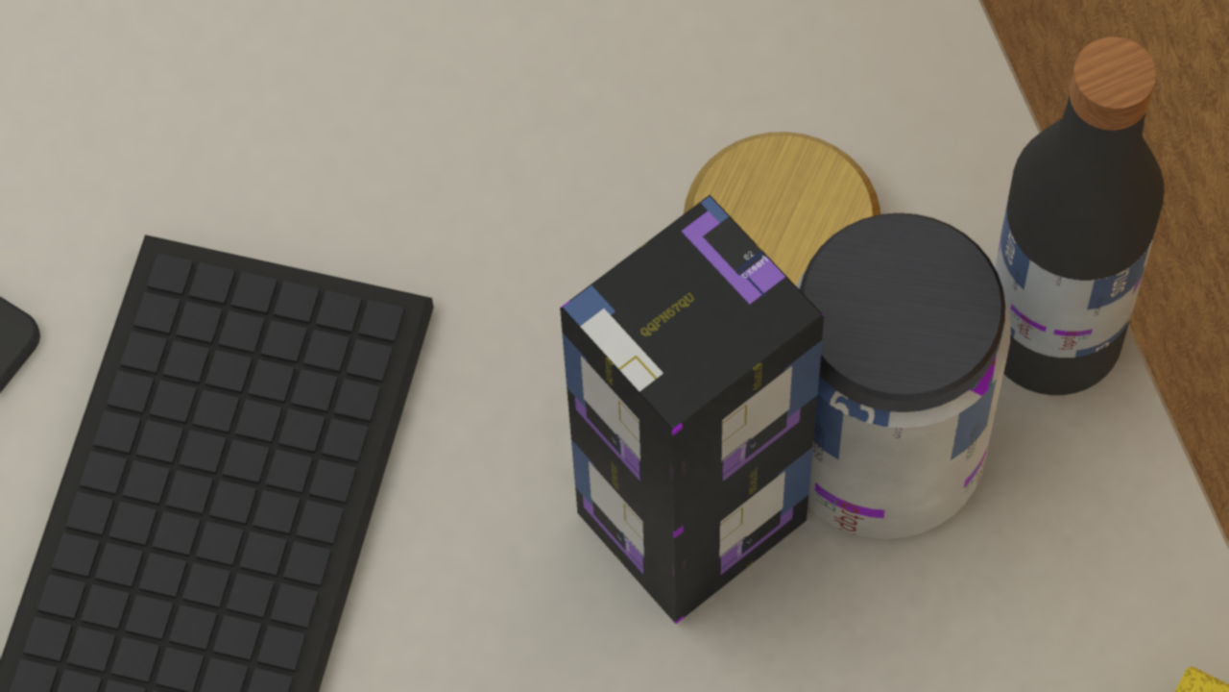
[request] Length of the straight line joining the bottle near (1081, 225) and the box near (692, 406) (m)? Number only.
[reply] 0.19
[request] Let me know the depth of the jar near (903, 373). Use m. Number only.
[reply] 1.29
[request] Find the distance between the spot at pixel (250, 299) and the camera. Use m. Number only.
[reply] 1.45
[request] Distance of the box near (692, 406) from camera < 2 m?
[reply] yes
